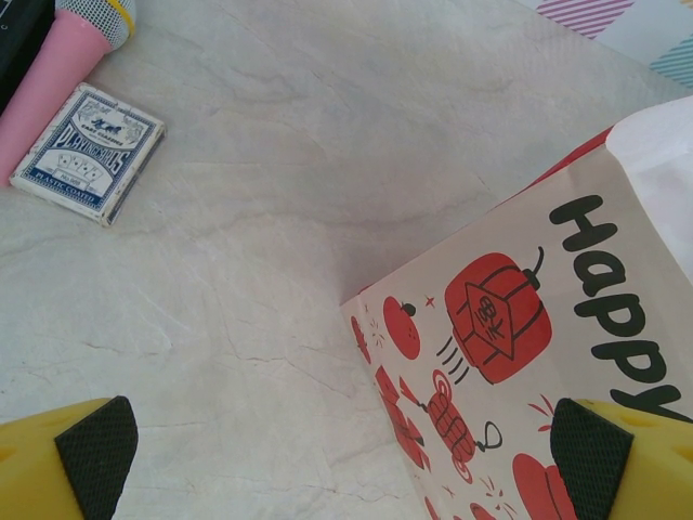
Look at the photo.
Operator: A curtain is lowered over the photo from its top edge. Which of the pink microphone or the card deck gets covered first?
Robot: The pink microphone
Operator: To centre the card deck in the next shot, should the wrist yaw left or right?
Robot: Left
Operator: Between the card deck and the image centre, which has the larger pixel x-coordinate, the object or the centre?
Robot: The centre
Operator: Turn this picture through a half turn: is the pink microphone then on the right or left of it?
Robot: Right
